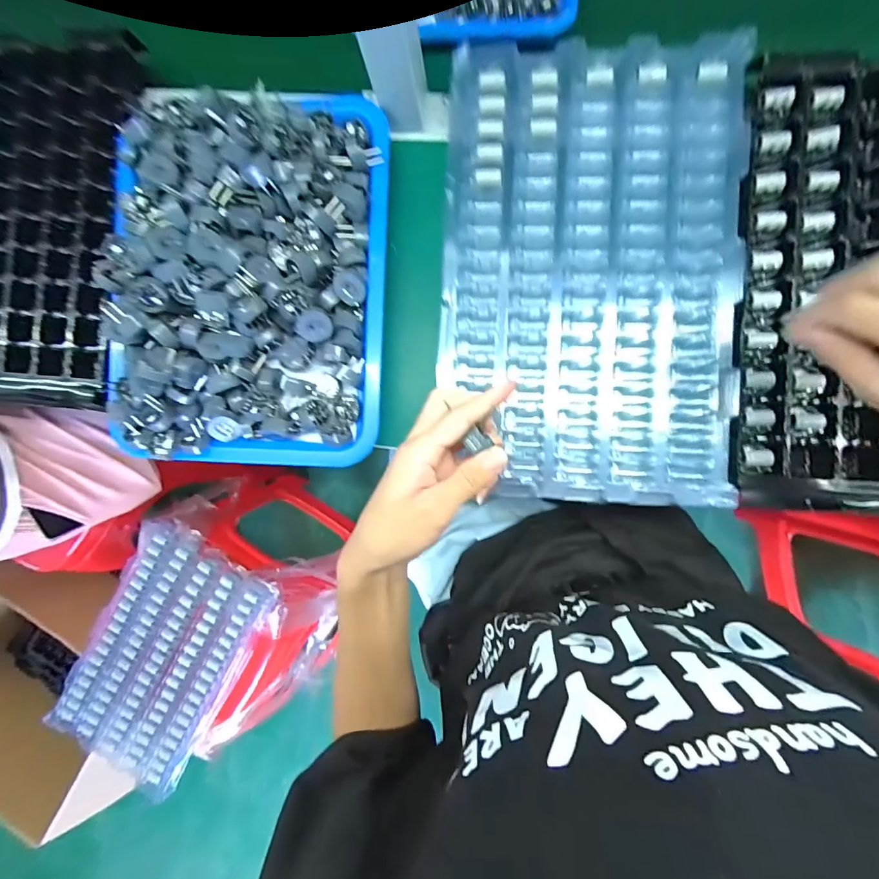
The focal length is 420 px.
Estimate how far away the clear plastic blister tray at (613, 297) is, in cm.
34.3
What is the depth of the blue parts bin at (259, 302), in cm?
37.4
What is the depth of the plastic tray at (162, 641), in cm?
66.9
